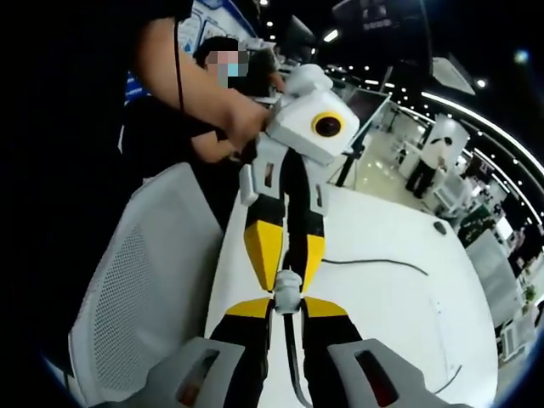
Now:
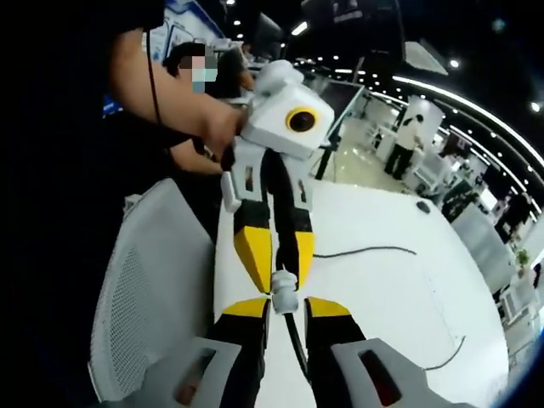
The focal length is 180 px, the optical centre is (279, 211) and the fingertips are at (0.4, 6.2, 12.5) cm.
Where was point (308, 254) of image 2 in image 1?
[317, 258]
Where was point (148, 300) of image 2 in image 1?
[145, 280]
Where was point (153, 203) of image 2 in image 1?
[164, 185]
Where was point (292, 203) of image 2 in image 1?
[308, 206]
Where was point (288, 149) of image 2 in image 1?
[311, 152]
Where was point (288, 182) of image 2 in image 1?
[306, 184]
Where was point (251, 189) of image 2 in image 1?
[269, 185]
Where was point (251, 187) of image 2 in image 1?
[269, 183]
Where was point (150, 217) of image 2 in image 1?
[160, 198]
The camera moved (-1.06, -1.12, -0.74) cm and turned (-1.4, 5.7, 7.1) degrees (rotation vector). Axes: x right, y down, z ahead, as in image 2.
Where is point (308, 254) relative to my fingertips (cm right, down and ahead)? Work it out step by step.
Same point in image 1: (317, 258)
Lens distortion: small
Corrected for the turn = (317, 258) rotated by (1.4, -5.7, -7.1) degrees = (304, 249)
Disparity in y = 249 - 254 = -5 px, too small to triangulate
Estimated depth ≈ 14.5 cm
Right of the camera = (x - centre x) · depth / focal length = (308 - 279) · 14.5 / 180 = 2.3 cm
Down from the camera = (y - centre y) · depth / focal length = (254 - 211) · 14.5 / 180 = 3.5 cm
Offset = (right, down, depth) - fingertips = (2.3, 3.5, 14.5) - (0.4, 6.2, 12.5) = (1.9, -2.7, 2.0) cm
Between the fingers? no
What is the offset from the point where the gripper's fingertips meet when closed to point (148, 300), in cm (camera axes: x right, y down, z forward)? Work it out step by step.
Same point in image 1: (145, 280)
Lens distortion: too large to triangulate
Estimated depth ≈ 18.7 cm
Right of the camera ≈ -19.3 cm
Down from the camera ≈ 13.1 cm
Offset = (right, down, depth) - fingertips = (-19.3, 13.1, 18.7) - (0.4, 6.2, 12.5) = (-19.7, 6.9, 6.2) cm
Between the fingers? no
